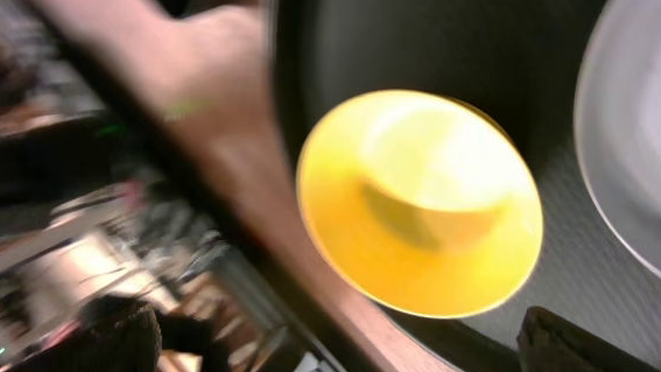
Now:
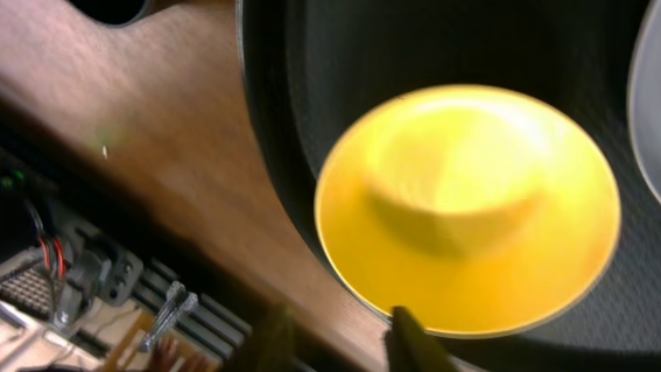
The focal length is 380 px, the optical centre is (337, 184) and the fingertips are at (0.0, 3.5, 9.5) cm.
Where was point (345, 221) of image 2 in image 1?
[335, 197]
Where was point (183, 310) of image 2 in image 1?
[216, 255]
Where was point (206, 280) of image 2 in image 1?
[236, 234]
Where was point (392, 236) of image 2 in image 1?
[378, 220]
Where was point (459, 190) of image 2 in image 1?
[437, 189]
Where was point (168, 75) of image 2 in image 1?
[221, 60]
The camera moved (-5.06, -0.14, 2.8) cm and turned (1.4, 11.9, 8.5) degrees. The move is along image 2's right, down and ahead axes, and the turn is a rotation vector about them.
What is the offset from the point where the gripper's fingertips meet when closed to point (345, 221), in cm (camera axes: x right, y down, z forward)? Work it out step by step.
Same point in image 1: (335, 197)
Lens distortion: small
Without the rotation = (335, 197) rotated by (-1.4, -11.9, -8.5) degrees = (258, 213)
Disparity in x = 258 - 345 = -87 px
Pixels from centre = 258 - 337 = -79 px
Depth = (focal length × move right - pixels from centre × move ahead) / disparity = (380 × (-5.06) - (-79) × 2.8) / (-87) = (-1922.8 - (-221.2)) / (-87) = -1701.6 / (-87) = 19.6 cm
Right of the camera = (x - centre x) × depth / focal length = (345 - 337) × 19.6 / 380 = 0.4 cm
Down from the camera = (y - centre y) × depth / focal length = (221 - 184) × 19.6 / 380 = 1.9 cm
Offset = (right, down, depth) - fingertips = (0.4, 1.9, 19.6) - (0.0, 3.5, 9.5) = (0.4, -1.6, 10.1) cm
Between the fingers? no
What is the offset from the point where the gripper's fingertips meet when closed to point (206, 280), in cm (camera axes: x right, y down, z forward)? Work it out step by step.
Same point in image 1: (236, 234)
Lens distortion: small
Without the rotation = (236, 234) rotated by (-1.4, -11.9, -8.5) degrees = (155, 270)
Disparity in x = 155 - 206 = -51 px
Pixels from centre = 155 - 337 = -182 px
Depth = (focal length × move right - pixels from centre × move ahead) / disparity = (380 × (-5.06) - (-182) × 2.8) / (-51) = (-1922.8 - (-509.6)) / (-51) = -1413.2 / (-51) = 27.7 cm
Right of the camera = (x - centre x) × depth / focal length = (206 - 337) × 27.7 / 380 = -9.5 cm
Down from the camera = (y - centre y) × depth / focal length = (280 - 184) × 27.7 / 380 = 7.0 cm
Offset = (right, down, depth) - fingertips = (-9.5, 7.0, 27.7) - (0.0, 3.5, 9.5) = (-9.5, 3.5, 18.2) cm
Between the fingers? no
